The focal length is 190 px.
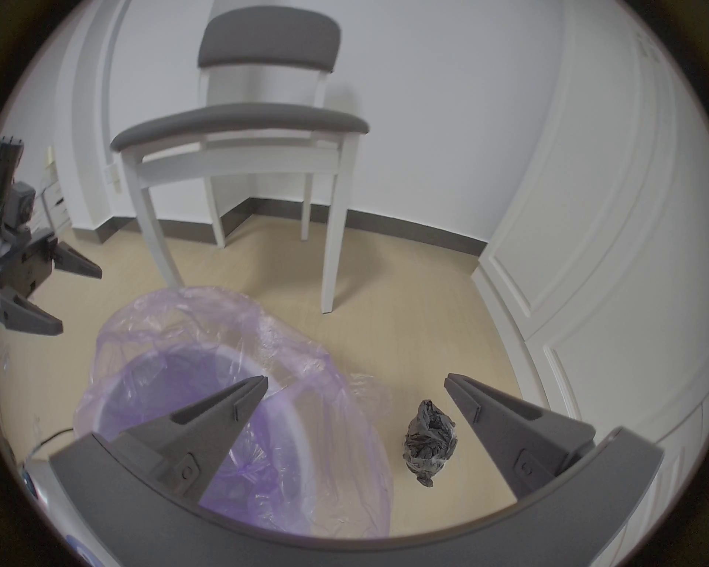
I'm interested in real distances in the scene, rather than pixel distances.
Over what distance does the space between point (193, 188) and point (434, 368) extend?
94.0 centimetres

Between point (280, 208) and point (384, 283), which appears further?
point (280, 208)

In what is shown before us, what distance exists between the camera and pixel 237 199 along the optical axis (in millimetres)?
691

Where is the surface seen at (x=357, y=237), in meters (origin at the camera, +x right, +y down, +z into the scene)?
(0.013, -0.206, 0.838)

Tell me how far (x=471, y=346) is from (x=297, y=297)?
0.540 m

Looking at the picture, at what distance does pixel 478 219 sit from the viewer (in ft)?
2.645

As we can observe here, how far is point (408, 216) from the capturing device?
2.734 feet

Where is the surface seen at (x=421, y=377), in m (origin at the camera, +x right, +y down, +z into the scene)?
(0.160, 0.224, 0.420)

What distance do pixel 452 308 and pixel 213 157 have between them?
72.3cm

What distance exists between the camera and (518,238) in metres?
0.506

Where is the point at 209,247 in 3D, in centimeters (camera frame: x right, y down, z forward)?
(-56.3, -14.2, 62.7)

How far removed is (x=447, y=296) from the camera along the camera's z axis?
65.4cm

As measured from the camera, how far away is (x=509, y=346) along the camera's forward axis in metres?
0.498

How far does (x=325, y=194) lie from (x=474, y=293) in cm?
75.7

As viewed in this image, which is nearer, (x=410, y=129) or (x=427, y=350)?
(x=427, y=350)

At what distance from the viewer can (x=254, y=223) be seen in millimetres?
790

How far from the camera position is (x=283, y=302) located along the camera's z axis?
512 millimetres

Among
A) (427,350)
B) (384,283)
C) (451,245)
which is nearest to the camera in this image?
(427,350)

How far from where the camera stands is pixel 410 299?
0.607 meters

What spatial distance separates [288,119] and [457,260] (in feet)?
2.953

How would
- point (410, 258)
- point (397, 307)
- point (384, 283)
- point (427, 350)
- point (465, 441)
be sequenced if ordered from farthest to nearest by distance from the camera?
point (410, 258) → point (384, 283) → point (397, 307) → point (427, 350) → point (465, 441)

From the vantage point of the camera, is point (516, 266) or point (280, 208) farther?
point (280, 208)

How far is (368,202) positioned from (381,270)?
1.079 feet
